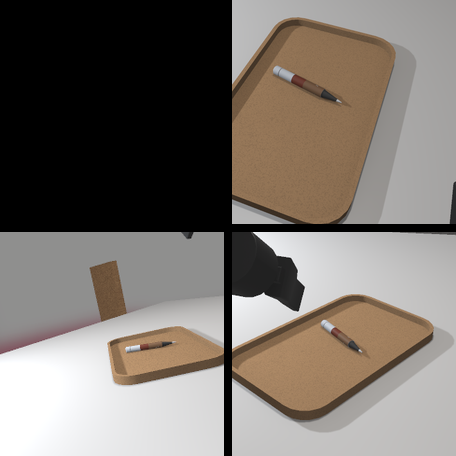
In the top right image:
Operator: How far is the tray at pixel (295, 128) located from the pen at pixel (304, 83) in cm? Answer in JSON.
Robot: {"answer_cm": 5.5}
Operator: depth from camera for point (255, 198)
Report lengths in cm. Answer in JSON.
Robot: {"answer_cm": 26.1}
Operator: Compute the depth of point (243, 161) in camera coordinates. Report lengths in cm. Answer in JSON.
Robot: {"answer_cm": 29.1}
